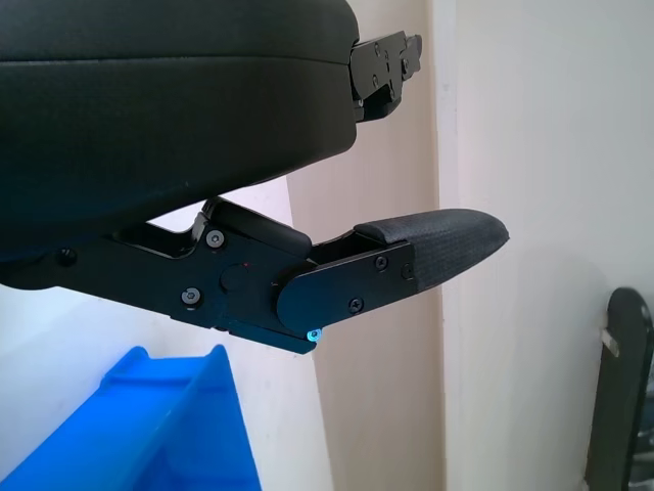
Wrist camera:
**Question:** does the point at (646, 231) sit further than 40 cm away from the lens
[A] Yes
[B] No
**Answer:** [A]

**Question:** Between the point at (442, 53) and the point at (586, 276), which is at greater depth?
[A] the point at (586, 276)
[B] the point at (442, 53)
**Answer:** [A]

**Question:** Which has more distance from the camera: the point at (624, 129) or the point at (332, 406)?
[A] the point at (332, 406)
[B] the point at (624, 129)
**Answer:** [A]

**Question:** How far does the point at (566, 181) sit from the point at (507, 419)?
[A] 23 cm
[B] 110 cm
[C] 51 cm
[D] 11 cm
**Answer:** [C]

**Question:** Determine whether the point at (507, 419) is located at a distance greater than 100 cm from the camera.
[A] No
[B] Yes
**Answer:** [A]

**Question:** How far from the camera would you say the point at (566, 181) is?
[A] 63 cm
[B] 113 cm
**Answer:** [A]

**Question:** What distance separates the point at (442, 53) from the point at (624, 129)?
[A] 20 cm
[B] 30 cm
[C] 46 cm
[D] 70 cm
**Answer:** [B]

